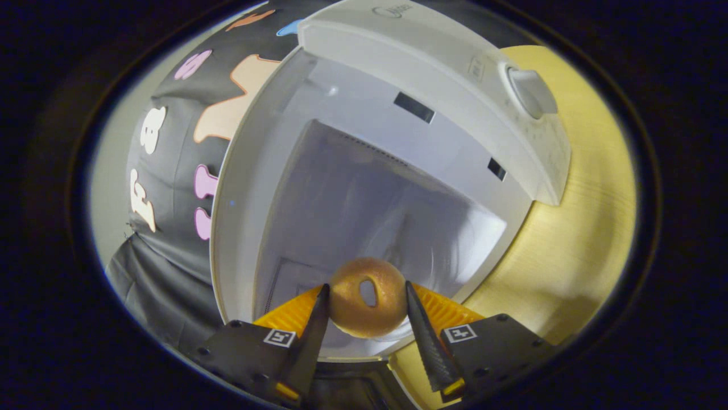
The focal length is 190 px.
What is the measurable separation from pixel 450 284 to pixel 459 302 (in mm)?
35

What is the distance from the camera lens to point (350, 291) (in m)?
0.117

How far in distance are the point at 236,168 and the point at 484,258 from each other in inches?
7.92

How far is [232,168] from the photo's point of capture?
0.237 ft

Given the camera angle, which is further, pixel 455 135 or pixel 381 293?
pixel 381 293

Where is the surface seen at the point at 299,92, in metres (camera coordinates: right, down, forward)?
(-0.032, -0.064, 0.067)

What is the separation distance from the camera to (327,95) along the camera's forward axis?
0.233ft

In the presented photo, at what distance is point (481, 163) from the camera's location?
9.9 centimetres

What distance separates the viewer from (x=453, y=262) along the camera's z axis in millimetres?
167

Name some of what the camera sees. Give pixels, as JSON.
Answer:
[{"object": "golden doughnut", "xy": [366, 295]}]

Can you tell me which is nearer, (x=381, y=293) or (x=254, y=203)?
(x=254, y=203)

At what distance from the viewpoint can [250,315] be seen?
0.359ft

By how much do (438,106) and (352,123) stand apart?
49mm

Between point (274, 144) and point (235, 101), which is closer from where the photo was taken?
point (274, 144)

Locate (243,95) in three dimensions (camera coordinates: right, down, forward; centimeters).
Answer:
(-34.8, -36.6, 33.2)

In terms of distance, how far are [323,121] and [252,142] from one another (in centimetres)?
3.7

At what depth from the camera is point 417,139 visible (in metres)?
0.088

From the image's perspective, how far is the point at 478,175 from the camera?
0.338ft
